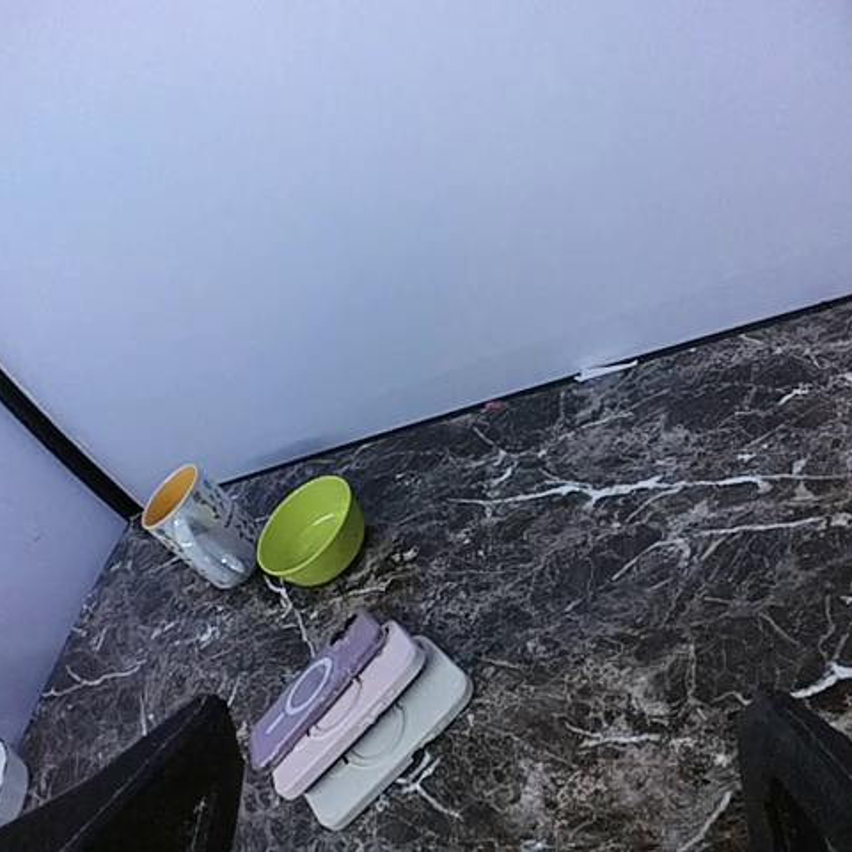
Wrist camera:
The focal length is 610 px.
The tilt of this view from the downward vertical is 59 deg.
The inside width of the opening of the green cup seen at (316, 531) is 10.3 cm.
